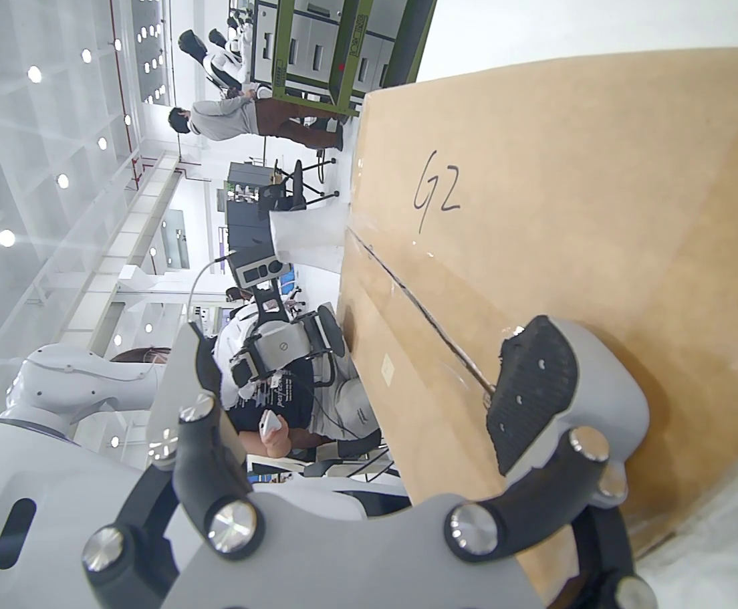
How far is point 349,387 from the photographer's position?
1.05 metres

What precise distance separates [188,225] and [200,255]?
0.58m

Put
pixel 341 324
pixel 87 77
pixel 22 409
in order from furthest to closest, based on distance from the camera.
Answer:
pixel 87 77 → pixel 22 409 → pixel 341 324

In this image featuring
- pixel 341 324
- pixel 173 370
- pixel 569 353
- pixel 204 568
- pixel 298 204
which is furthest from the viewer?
pixel 298 204

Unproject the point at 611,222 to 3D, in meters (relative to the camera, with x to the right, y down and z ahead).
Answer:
(0.065, -0.022, 0.083)

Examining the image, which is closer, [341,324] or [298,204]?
[341,324]

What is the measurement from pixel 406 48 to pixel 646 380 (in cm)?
193.5

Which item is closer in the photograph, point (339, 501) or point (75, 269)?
point (339, 501)

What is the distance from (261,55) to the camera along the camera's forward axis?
5.537ft

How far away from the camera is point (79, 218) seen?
4.73 meters

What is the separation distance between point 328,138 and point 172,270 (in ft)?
14.61

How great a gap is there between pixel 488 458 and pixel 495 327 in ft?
0.18

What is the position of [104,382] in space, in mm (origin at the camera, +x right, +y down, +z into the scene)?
(-442, 131, 513)

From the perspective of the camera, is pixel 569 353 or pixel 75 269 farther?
pixel 75 269

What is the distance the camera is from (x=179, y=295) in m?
5.50

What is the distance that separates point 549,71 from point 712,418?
0.11m

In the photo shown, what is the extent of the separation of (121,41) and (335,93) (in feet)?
20.21

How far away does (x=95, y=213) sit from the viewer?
196.00 inches

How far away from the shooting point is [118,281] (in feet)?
16.40

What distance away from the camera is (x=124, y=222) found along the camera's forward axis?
18.030ft

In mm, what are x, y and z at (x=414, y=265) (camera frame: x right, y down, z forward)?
(27, -23, 193)

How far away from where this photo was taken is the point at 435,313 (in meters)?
0.17

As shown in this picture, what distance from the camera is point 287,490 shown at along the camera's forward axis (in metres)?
0.50
